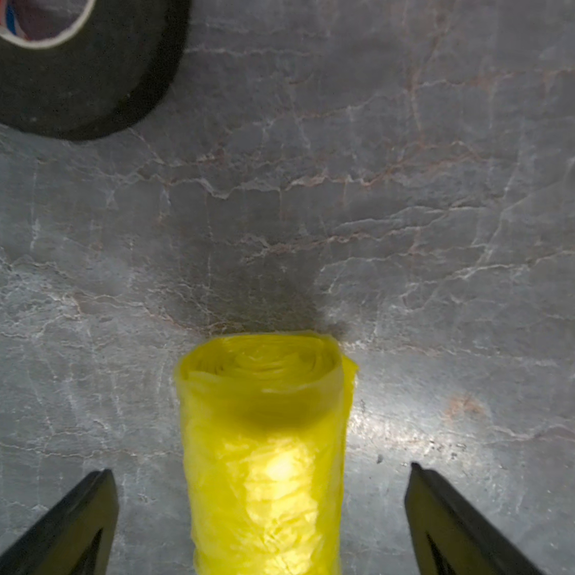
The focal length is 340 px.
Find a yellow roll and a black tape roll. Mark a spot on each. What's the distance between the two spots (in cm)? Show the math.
Yellow roll: at (265, 388), depth ≈ 11.1 cm
Black tape roll: at (77, 88), depth ≈ 10.7 cm
Gap in the image plane ≈ 10.6 cm
Depth gap = 11.1 - 10.7 = 0.4 cm
Distance = √(gap in the image plane² + depth gap²) = √(10.6² + 0.4²) = 10.6 cm
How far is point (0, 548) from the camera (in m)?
0.181
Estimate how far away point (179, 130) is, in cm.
12.7
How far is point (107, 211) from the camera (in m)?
0.135
